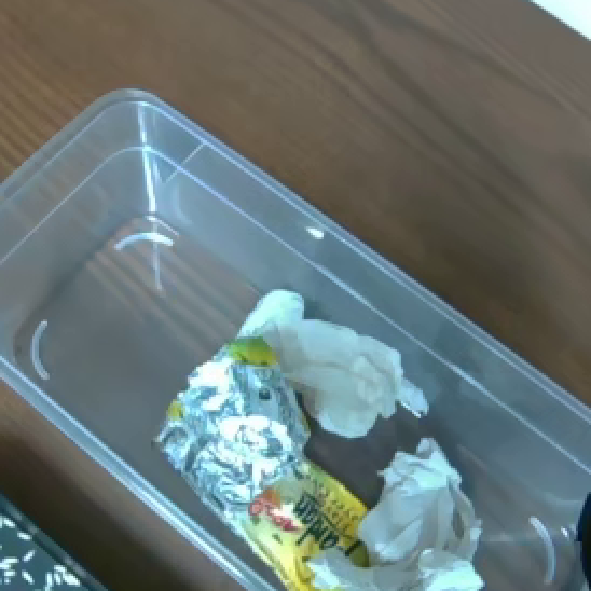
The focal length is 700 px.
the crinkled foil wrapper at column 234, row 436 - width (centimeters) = 7
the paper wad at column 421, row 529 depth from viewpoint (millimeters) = 318
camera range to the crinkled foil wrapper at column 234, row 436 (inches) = 12
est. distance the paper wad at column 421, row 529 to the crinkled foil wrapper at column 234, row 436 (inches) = 4
